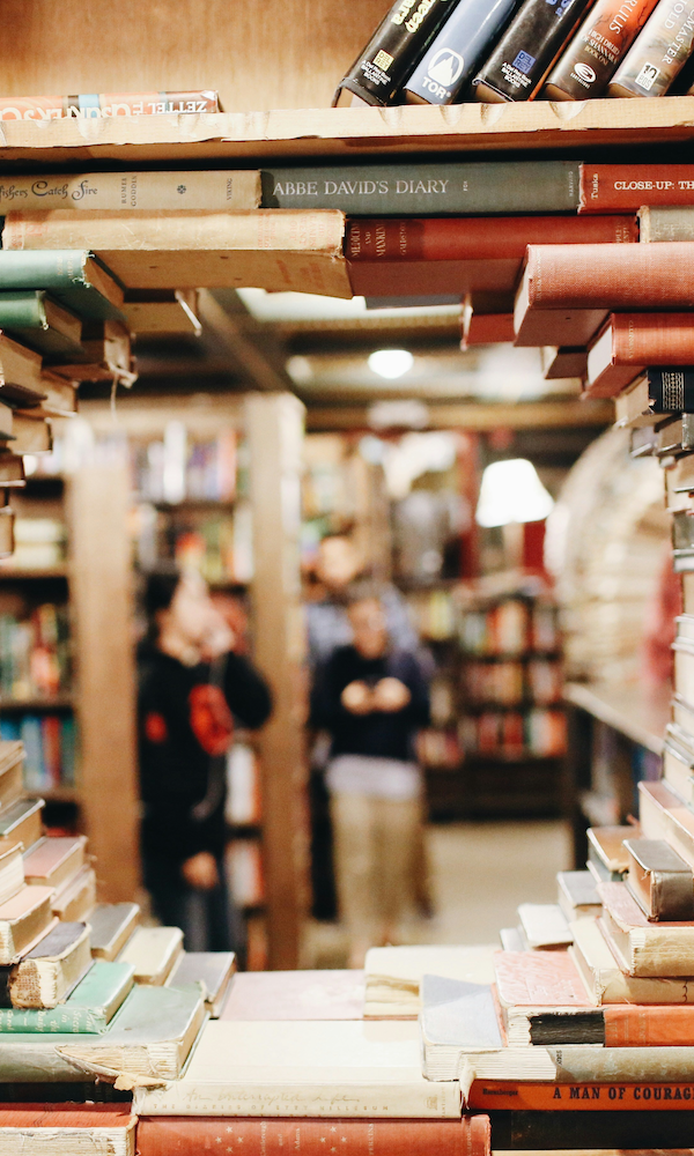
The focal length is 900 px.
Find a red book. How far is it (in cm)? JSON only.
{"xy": [460, 251], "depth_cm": 62.6}
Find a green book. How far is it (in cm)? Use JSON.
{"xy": [425, 187], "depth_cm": 62.0}
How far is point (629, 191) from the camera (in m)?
0.611
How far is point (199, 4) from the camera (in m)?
0.690
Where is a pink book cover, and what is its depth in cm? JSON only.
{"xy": [296, 995], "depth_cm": 71.9}
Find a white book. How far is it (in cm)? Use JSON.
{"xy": [303, 1073], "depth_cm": 59.4}
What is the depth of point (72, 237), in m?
0.613
